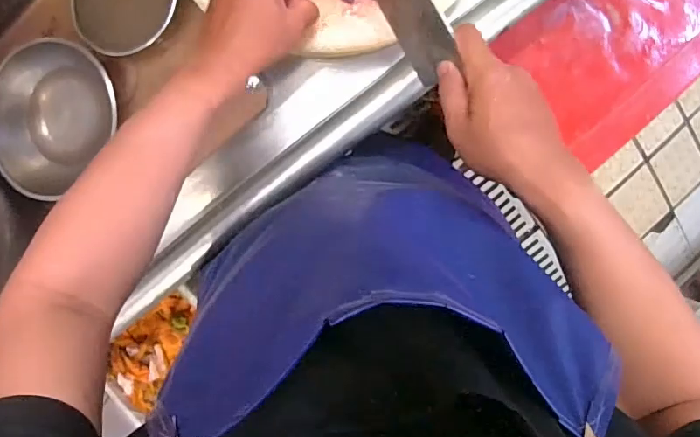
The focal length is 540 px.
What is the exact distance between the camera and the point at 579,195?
377 mm

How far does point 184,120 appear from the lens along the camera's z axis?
0.411 m

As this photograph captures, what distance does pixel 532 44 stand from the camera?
856mm

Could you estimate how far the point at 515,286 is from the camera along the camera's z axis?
0.303 meters

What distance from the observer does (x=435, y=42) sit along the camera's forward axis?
0.437m

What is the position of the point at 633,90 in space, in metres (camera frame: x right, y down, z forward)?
(0.515, -0.225, 0.861)

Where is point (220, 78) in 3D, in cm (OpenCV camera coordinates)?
(-10.7, -11.6, 42.9)

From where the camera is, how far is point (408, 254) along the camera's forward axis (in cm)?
28.4

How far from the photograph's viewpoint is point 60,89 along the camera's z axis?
0.899m

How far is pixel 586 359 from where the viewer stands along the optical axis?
267 mm

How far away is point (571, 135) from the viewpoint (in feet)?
2.906
